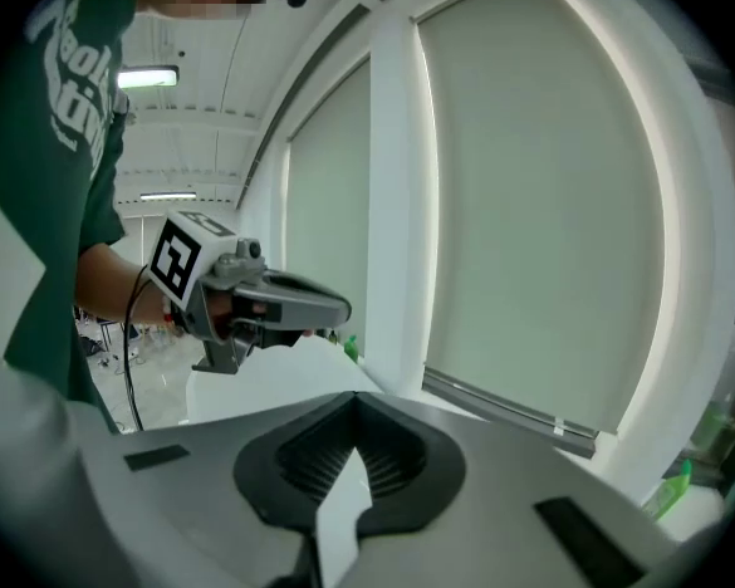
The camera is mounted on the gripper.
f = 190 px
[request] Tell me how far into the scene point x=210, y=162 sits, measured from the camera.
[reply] 200.5 centimetres
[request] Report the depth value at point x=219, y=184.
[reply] 244.8 centimetres
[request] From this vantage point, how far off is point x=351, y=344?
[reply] 89.9 centimetres
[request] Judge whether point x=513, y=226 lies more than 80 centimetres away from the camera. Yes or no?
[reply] no
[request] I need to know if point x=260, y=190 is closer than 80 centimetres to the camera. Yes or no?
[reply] no
